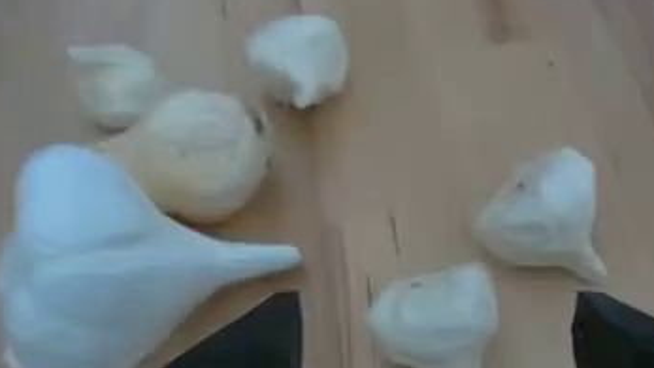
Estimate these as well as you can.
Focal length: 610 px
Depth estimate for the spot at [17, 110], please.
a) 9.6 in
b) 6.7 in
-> a
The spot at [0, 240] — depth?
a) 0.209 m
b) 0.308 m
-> a
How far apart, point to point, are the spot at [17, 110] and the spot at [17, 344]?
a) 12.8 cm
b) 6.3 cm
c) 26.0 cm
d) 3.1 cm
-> a
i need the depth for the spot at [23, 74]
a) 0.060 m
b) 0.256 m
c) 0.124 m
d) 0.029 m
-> b
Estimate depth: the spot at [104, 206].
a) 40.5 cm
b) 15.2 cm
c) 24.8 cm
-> b
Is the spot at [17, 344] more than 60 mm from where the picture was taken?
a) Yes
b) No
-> a
